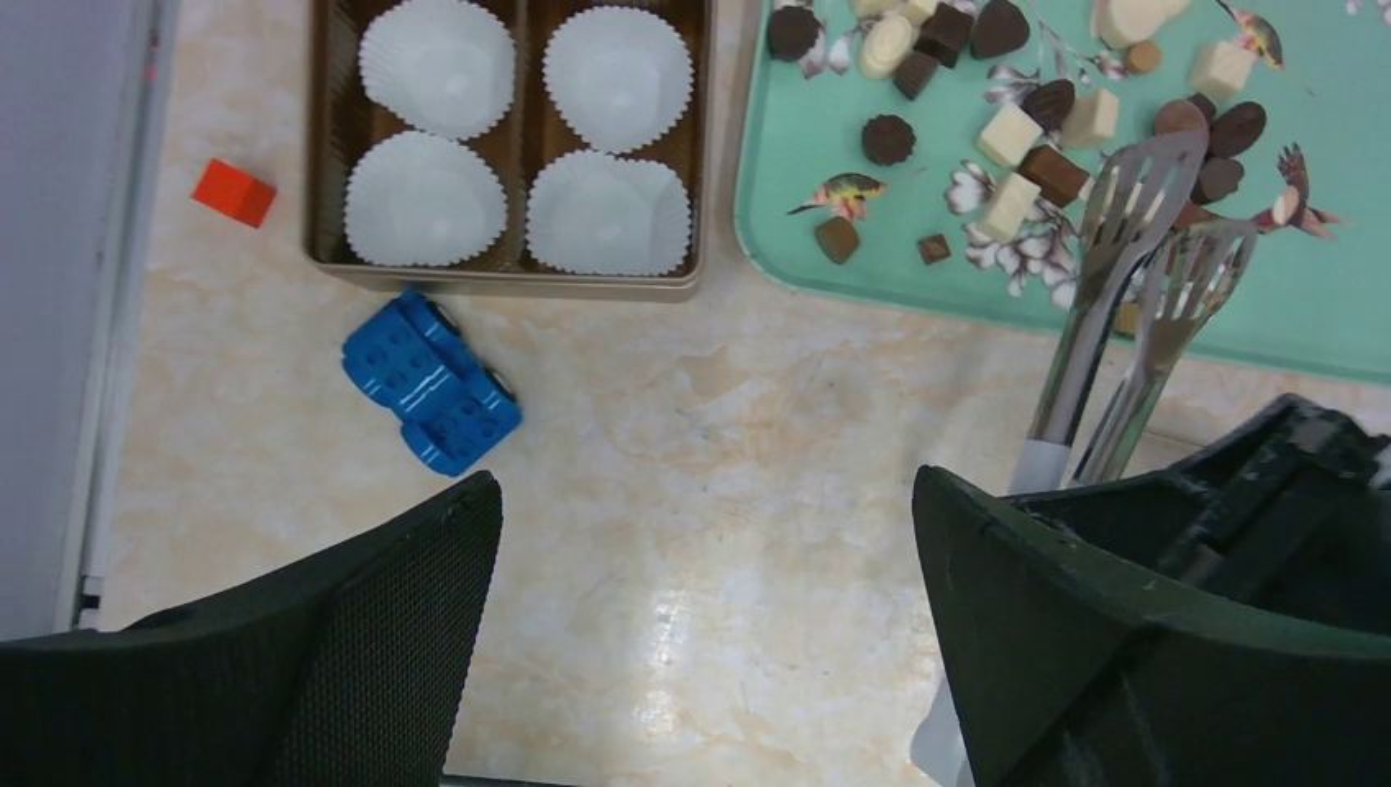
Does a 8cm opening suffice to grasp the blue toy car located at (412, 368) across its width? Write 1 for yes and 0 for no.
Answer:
1
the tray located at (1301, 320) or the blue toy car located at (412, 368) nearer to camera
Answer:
blue toy car
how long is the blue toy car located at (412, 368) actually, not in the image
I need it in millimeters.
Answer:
91
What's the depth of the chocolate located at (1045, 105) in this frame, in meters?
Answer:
0.400
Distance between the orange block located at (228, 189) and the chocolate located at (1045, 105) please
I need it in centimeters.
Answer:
45.1
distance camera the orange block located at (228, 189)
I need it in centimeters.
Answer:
37.3
